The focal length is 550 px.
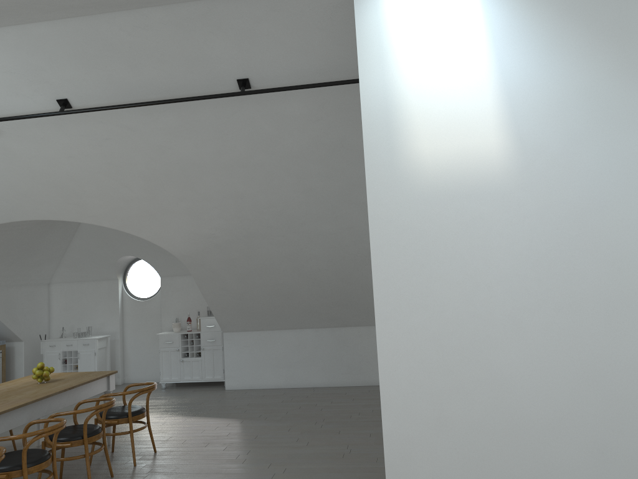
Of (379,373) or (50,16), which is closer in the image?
(379,373)

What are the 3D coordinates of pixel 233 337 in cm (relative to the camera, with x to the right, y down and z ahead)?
(-138, 185, 892)

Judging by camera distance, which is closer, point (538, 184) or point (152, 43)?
point (538, 184)

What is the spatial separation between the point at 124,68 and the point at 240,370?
5.28 meters

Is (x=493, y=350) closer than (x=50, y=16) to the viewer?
Yes

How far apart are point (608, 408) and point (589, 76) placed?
2.06m

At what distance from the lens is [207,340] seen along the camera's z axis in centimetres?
919

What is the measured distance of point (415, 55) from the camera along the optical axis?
370cm

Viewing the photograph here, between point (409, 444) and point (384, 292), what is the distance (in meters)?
0.96

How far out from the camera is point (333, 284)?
25.7 ft

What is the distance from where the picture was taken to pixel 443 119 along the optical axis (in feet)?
11.9

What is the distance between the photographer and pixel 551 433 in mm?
3376

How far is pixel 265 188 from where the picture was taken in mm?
6422

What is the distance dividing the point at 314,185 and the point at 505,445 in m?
3.66

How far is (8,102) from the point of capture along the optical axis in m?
5.65

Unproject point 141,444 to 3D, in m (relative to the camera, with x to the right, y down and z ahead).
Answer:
(-1.96, 2.44, 6.10)

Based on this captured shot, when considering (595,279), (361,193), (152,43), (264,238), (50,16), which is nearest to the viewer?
(595,279)

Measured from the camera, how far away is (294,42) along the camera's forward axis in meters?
5.00

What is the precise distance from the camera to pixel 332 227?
6.90 meters

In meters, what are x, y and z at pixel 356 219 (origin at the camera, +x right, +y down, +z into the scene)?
(0.46, -0.04, 6.77)

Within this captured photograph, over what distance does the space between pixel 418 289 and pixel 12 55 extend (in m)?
4.40

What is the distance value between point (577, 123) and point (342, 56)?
7.58 feet

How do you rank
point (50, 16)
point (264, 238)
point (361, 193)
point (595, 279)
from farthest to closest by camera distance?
point (264, 238)
point (361, 193)
point (50, 16)
point (595, 279)
